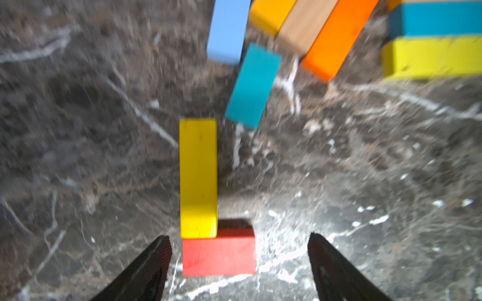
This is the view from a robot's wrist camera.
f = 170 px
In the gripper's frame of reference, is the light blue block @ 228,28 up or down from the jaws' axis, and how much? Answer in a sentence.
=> For the arm to point straight at the light blue block @ 228,28, its up/down shift in the gripper frame is 10.6cm up.
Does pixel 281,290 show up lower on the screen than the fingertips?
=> Yes.
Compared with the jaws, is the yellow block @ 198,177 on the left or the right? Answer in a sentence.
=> Relative to my fingers, the yellow block @ 198,177 is on my left.
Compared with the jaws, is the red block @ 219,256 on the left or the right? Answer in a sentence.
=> Relative to my fingers, the red block @ 219,256 is on my left.
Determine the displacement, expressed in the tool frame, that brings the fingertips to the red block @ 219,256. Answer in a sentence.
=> In the end effector's own frame, reaching the red block @ 219,256 takes a move of 1.4cm left, 4.9cm down and 2.2cm forward.
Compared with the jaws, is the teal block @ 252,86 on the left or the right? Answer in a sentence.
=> Relative to my fingers, the teal block @ 252,86 is on my right.
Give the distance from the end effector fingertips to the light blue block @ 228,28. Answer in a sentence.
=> Right now, the light blue block @ 228,28 is 14.8cm from the gripper tips.
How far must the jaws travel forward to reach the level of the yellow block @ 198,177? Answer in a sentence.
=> In the gripper's forward direction, the gap from the tips to the yellow block @ 198,177 measures 5.0cm.
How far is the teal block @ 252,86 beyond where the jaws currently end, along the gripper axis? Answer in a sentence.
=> In the gripper's forward direction, the gap from the tips to the teal block @ 252,86 measures 8.3cm.
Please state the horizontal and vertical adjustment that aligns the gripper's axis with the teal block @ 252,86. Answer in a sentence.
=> In the gripper's own frame, pointing the fingers straight at the teal block @ 252,86 calls for a shift of 1.3cm right and 6.6cm up.
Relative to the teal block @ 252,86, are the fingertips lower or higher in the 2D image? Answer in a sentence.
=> In the 2D image, the fingertips appear lower than the teal block @ 252,86.
